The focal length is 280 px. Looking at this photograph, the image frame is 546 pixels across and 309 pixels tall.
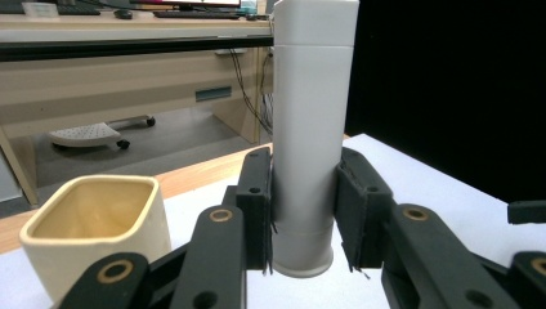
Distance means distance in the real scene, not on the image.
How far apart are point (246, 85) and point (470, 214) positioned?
53.24 inches

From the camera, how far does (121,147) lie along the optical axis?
1644mm

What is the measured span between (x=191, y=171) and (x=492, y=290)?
1.556ft

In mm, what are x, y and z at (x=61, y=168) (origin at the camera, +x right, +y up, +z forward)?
(-1108, -70, 1445)

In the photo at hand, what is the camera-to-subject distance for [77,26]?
3.382ft

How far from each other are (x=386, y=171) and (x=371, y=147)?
3.53 inches

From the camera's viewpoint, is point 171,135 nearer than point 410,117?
No

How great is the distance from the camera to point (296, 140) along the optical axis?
0.086 meters

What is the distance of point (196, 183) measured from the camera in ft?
1.484

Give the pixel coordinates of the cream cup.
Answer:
(97, 237)

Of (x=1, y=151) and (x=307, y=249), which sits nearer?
(x=307, y=249)

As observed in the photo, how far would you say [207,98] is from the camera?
1509 mm

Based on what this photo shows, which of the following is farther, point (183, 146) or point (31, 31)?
point (183, 146)

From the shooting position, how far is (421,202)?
0.427 m

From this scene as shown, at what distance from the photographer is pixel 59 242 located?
0.611 feet

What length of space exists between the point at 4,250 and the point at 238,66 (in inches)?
52.23

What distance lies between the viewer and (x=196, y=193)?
410 millimetres

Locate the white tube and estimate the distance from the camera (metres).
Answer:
(312, 135), 0.086 metres

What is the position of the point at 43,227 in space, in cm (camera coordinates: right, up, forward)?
(-17.4, -5.5, 20.9)
